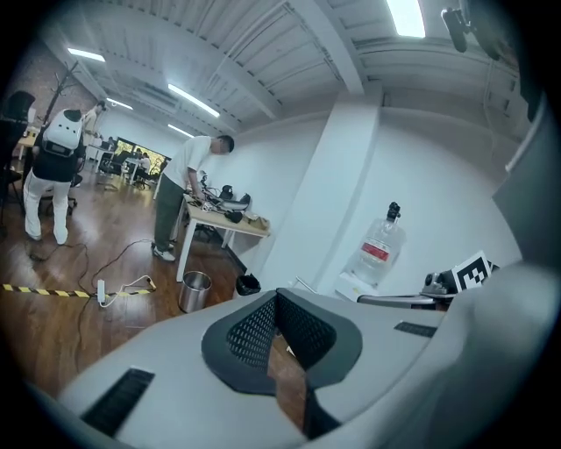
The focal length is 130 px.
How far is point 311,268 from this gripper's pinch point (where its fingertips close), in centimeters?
102.8

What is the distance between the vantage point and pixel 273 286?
1231 millimetres

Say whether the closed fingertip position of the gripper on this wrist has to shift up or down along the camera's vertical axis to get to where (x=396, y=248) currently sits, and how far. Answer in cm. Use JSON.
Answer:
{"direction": "down", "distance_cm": 13.5}

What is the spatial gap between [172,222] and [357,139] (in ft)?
7.00

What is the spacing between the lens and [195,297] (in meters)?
0.85

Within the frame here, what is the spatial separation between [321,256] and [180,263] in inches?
51.71

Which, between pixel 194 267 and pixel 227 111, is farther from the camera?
pixel 227 111

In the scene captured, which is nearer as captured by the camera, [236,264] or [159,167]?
[236,264]

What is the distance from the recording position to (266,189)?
204.1 cm

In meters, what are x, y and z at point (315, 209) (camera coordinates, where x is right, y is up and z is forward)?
(0.334, 0.106, 1.148)

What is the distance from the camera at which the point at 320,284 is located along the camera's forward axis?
46.14 inches

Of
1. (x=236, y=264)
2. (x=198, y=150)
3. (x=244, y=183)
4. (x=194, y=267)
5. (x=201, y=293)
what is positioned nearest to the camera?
(x=201, y=293)

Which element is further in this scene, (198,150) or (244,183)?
(244,183)

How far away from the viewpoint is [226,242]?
241.0 centimetres

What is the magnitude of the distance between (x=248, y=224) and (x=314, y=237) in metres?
0.90

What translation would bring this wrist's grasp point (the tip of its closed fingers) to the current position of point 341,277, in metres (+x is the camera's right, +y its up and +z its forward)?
(0.438, -0.342, 0.720)

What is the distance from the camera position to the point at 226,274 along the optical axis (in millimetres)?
1686

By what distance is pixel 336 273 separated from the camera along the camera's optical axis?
1.11m

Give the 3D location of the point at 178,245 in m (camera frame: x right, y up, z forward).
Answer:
(-1.514, -0.369, 1.731)

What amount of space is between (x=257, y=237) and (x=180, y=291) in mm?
1191

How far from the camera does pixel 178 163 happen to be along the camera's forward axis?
113.5 centimetres

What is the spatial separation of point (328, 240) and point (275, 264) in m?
0.58

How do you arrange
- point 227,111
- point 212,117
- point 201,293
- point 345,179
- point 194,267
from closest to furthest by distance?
point 201,293 < point 345,179 < point 194,267 < point 227,111 < point 212,117

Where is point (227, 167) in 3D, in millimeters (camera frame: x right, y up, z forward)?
(-1351, 1460, 3306)

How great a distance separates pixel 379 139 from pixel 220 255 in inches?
106.65

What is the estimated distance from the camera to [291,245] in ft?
4.00

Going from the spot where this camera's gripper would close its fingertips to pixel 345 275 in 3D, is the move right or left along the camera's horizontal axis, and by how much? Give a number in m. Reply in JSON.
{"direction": "right", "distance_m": 0.490}
